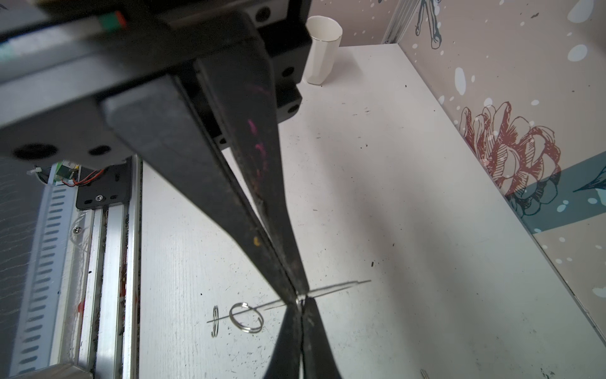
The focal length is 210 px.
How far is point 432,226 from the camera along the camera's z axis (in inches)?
16.27

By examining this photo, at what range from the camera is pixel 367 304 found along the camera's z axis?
1.111 feet

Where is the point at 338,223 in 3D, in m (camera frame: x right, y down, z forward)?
(0.066, 0.063, 0.390)

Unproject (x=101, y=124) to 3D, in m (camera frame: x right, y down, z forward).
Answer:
(-0.057, -0.017, 0.061)

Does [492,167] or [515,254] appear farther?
[492,167]

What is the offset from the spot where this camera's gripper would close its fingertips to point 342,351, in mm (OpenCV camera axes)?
(59, 173, 214)

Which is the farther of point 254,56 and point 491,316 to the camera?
point 491,316

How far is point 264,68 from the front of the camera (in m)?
0.062

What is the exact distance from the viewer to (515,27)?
0.433m

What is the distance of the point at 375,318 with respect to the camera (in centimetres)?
33.2

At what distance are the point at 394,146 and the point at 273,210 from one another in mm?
481

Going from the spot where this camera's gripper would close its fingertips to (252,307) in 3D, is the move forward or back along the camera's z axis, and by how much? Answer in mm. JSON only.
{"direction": "forward", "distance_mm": 222}

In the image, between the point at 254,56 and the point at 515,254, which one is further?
the point at 515,254

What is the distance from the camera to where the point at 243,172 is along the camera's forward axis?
0.065m

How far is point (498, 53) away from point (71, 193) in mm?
865

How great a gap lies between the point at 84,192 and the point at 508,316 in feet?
2.397

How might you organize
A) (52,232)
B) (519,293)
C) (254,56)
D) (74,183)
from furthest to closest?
(519,293) > (74,183) > (52,232) > (254,56)

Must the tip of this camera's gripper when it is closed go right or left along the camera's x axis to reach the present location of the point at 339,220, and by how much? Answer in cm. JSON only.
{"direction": "right", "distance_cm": 7.0}

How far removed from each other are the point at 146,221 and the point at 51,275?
0.416ft

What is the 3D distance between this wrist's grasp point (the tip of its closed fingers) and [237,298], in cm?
26.6

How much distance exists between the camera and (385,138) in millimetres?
494

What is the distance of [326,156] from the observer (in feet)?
1.473

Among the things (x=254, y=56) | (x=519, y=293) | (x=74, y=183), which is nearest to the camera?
(x=254, y=56)

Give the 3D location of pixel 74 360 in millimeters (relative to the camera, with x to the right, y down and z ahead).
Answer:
(-286, 204, 266)

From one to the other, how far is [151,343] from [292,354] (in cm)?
33.2

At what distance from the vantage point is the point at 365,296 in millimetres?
343

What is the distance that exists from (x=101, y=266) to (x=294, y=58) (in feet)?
1.332
